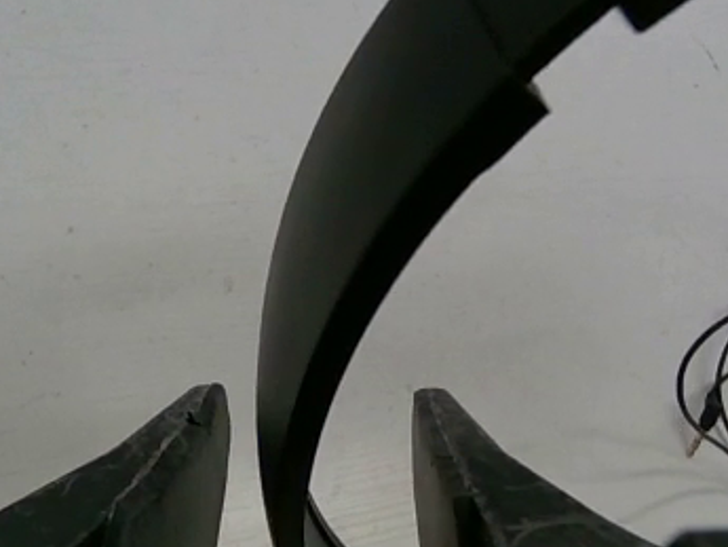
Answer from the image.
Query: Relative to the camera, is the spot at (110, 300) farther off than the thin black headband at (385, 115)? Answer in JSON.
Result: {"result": true}
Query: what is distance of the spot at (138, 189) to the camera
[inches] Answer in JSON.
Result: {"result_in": 14.4}
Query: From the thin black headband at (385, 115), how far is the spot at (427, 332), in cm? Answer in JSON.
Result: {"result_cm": 30.8}
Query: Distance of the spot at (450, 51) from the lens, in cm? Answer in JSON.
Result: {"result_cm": 6.6}
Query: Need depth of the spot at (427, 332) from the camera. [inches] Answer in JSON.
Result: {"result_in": 14.8}
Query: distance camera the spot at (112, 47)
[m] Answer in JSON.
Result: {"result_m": 0.395}
